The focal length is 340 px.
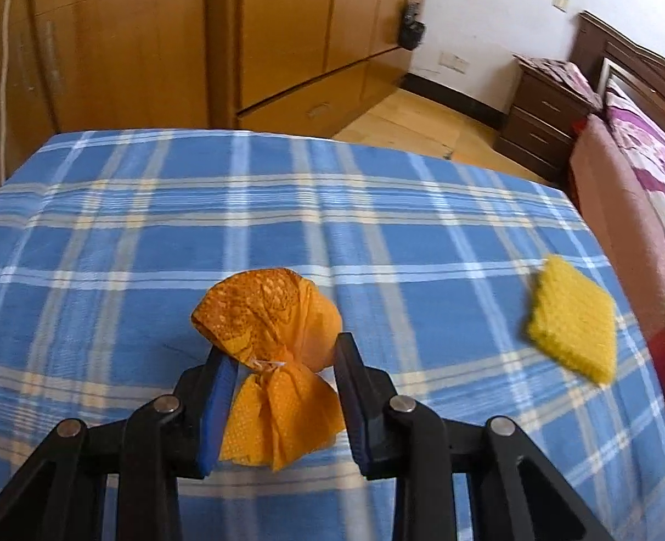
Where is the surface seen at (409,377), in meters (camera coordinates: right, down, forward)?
(0.038, 0.052, 0.156)

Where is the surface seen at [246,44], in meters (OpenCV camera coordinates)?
(-0.169, -0.477, 0.581)

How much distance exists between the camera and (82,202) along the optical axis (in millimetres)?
184

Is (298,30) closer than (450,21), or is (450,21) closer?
(298,30)

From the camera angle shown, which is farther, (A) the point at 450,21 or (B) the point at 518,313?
(A) the point at 450,21

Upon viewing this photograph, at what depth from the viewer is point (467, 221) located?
24.3cm

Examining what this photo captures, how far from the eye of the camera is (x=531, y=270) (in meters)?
0.22

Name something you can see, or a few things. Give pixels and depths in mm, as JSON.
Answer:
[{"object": "woven cotton-looking tablecloth", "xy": [128, 231], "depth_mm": 179}]

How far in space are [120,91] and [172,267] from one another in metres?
0.54

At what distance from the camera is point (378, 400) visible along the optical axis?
0.262ft

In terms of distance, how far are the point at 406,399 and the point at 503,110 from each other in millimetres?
2186

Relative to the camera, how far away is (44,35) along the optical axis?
0.995ft

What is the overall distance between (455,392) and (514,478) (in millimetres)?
108

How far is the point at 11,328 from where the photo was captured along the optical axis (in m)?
0.12

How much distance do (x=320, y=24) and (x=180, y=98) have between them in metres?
0.48

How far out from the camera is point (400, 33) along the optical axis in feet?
4.38

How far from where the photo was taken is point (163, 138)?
0.803ft

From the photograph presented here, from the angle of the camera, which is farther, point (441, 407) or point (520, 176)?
point (520, 176)
